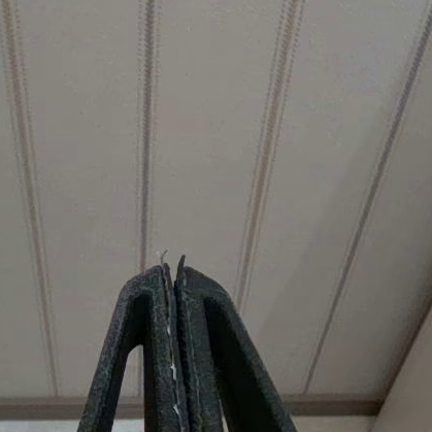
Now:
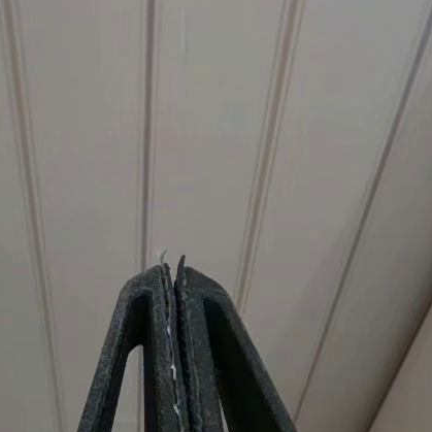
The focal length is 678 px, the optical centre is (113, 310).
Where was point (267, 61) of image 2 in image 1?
out of view
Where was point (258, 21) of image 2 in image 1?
out of view
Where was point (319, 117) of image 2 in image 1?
out of view
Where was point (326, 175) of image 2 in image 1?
[361, 43]
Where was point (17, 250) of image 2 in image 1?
out of view
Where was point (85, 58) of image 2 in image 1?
out of view
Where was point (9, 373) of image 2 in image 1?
out of view
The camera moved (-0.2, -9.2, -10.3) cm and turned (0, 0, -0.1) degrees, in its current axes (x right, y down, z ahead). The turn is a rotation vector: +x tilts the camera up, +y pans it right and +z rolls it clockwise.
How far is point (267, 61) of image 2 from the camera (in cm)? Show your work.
In image 1: out of view, so can't triangulate
Estimated depth: about 59.0 cm
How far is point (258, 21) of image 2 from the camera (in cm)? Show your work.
In image 1: out of view, so can't triangulate
Estimated depth: about 56.4 cm
